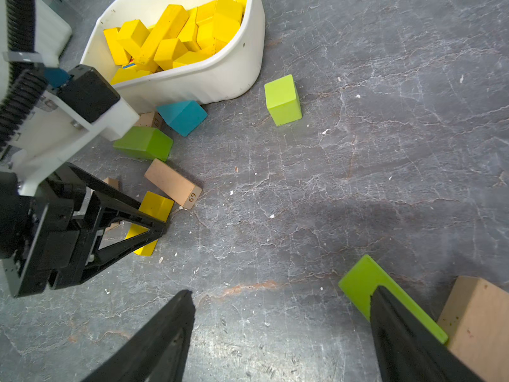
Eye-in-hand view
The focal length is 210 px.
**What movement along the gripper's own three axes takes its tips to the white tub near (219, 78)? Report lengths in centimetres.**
Head 6.5 cm left, 8.0 cm up and 18.6 cm forward.

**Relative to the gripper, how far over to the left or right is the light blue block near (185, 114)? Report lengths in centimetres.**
Just about 11.2 cm left.

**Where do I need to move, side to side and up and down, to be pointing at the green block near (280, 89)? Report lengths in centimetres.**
Correction is 0.0 cm right and 7.2 cm up.

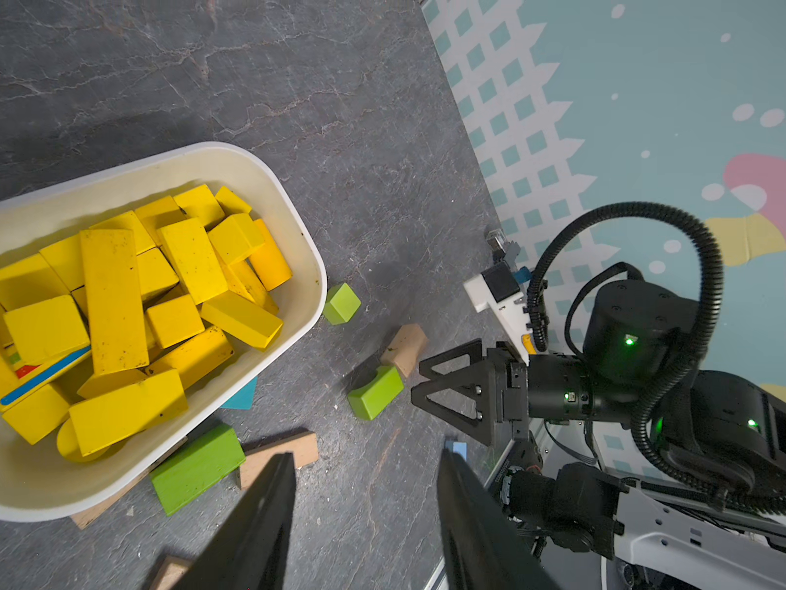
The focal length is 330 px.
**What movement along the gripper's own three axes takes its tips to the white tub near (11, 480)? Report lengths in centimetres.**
Head 19.3 cm left, 8.2 cm down and 5.3 cm forward.

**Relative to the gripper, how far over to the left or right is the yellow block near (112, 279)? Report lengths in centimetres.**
Just about 17.1 cm left.

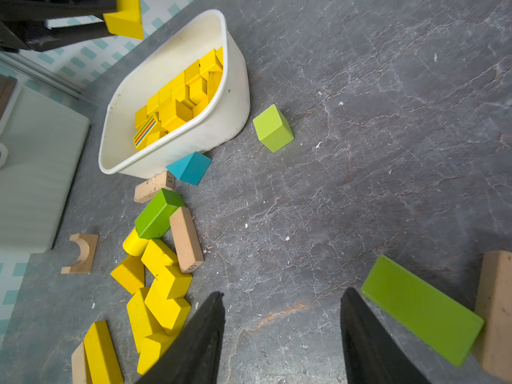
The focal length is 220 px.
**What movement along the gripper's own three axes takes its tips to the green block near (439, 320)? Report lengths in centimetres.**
Head 9.2 cm right, 3.4 cm down and 1.7 cm forward.

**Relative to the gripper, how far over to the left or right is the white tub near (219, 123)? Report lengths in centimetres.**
Just about 7.2 cm left.

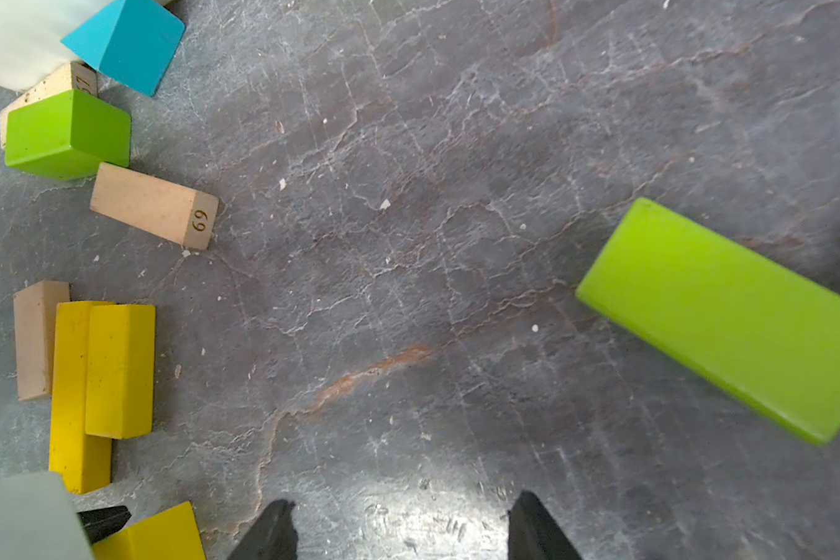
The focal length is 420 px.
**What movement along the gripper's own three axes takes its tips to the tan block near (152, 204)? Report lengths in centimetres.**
Head 11.9 cm left, 3.4 cm up and 13.4 cm forward.

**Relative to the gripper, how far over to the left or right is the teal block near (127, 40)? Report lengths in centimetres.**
Just about 13.3 cm left.

